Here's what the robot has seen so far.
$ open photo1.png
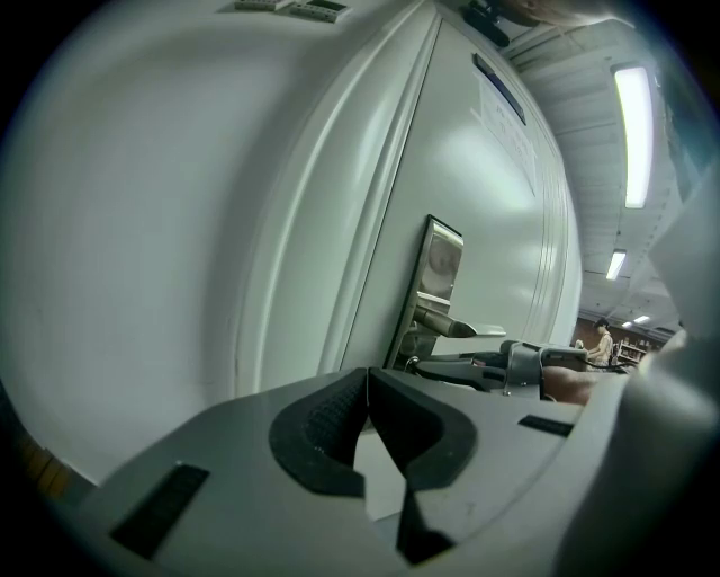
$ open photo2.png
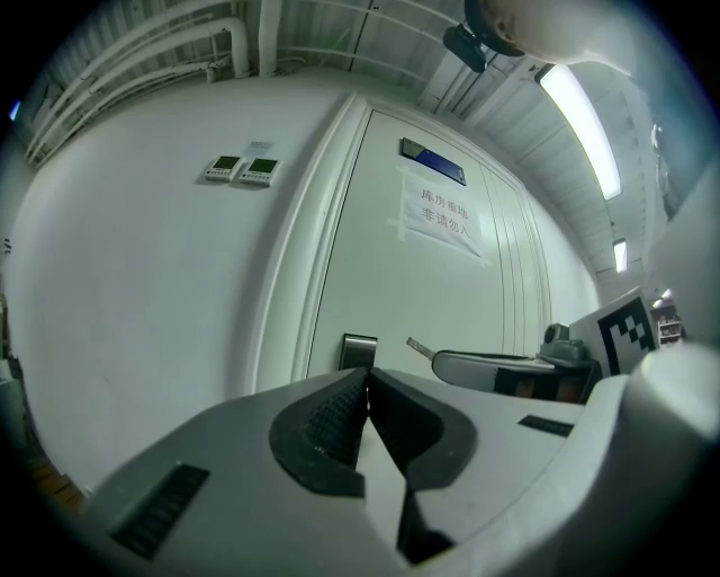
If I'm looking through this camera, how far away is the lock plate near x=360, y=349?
321 mm
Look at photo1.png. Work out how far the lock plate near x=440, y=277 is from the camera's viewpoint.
214 mm
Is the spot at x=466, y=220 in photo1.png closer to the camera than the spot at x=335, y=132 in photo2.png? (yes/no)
Yes
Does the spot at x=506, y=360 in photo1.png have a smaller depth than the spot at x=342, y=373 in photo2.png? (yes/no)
No
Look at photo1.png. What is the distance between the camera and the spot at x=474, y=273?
256 mm
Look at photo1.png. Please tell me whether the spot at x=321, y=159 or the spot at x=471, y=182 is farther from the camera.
The spot at x=471, y=182
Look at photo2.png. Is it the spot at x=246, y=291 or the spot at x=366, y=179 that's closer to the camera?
The spot at x=246, y=291
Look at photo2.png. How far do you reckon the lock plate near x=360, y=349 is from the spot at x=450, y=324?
241 mm
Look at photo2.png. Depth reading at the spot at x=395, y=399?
76 mm
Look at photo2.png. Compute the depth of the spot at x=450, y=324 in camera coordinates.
397 mm
